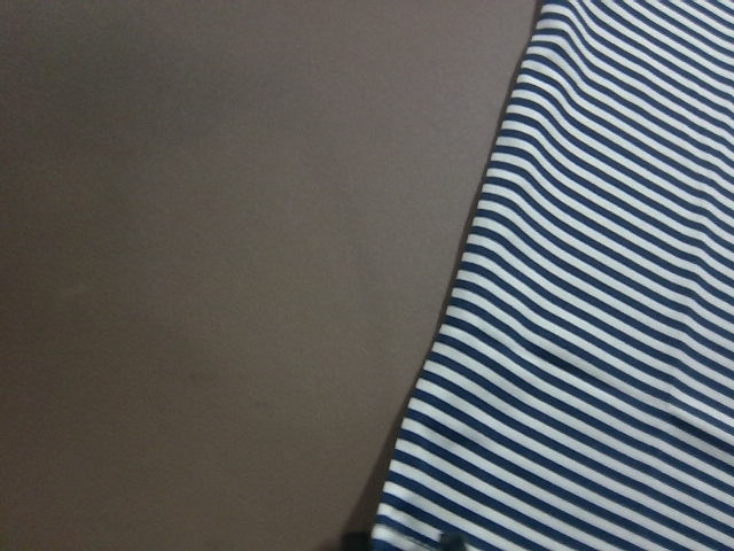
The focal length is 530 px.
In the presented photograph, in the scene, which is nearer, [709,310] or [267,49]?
[267,49]

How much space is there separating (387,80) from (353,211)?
1.94 inches

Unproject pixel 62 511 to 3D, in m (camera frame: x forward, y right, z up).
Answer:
(0.146, -0.084, -0.064)

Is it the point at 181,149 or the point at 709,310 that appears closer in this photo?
the point at 181,149

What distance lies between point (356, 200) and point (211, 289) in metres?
0.054

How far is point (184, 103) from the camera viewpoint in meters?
0.172

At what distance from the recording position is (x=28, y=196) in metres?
0.159

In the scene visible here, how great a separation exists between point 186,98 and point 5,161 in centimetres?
5.7

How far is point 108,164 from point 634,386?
7.58 inches

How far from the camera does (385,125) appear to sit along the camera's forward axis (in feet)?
0.600

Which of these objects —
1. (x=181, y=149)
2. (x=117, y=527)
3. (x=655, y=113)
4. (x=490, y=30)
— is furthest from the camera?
(x=655, y=113)

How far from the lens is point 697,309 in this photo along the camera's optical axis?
0.664 feet

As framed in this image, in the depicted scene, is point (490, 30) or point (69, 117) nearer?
point (69, 117)

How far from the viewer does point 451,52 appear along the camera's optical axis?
0.192m

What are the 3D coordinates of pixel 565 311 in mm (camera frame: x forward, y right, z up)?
(190, 71, -12)

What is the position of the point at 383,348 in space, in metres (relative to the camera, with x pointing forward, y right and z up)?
(0.170, 0.005, -0.022)

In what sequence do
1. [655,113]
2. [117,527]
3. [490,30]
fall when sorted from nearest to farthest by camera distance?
[117,527], [490,30], [655,113]

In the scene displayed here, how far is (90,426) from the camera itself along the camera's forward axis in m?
0.151

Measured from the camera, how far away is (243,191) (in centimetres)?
17.1

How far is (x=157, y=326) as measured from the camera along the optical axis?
15.9 centimetres

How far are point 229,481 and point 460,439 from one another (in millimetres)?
72

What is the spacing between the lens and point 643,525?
0.181 meters

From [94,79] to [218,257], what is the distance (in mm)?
69
